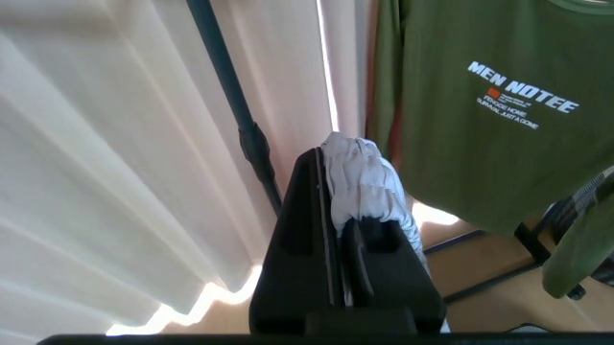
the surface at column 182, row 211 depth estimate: 67.3 centimeters
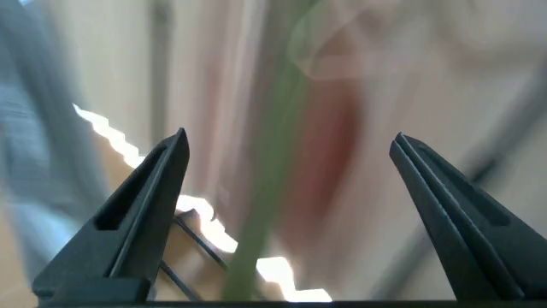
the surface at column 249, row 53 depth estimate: 65.1 centimeters
